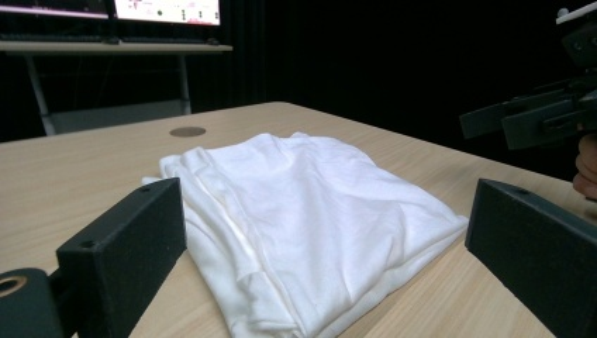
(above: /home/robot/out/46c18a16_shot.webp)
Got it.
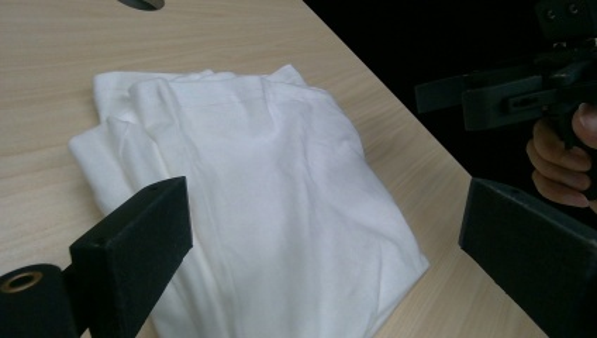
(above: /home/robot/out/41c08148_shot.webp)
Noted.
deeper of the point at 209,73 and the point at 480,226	The point at 209,73.
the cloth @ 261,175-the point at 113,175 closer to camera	The point at 113,175.
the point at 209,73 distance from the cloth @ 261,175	98 millimeters.
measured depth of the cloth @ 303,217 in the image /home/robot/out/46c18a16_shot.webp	218 millimeters.
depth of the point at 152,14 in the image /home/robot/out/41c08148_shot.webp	286 millimeters.
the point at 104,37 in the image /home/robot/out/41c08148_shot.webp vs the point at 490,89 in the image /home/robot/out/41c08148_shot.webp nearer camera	The point at 490,89 in the image /home/robot/out/41c08148_shot.webp.
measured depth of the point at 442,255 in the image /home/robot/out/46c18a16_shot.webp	212 millimeters.
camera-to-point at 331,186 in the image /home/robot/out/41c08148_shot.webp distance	243 millimeters.
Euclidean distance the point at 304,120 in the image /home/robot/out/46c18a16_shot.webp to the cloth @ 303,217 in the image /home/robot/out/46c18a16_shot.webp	327 millimeters.
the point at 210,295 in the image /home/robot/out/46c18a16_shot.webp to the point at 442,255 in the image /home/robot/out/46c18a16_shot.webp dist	157 millimeters.
